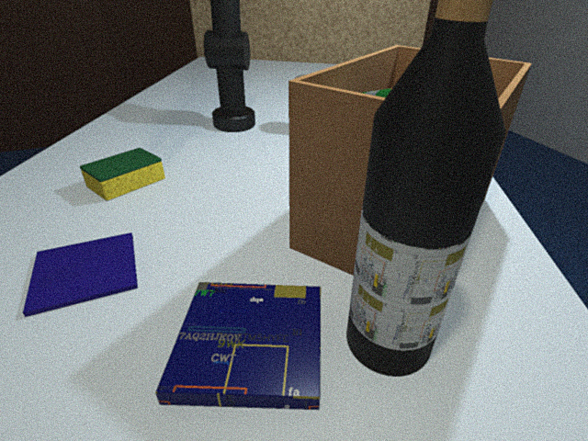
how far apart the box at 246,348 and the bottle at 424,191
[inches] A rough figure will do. Approx. 9 inches.
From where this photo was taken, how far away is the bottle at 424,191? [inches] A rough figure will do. Approx. 9 inches.
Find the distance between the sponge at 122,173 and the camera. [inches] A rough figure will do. Approx. 24 inches.
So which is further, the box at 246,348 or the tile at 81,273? The tile.
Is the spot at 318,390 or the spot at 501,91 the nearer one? The spot at 318,390.
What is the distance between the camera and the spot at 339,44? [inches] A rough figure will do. Approx. 57 inches.
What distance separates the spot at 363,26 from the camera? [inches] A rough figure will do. Approx. 55 inches.
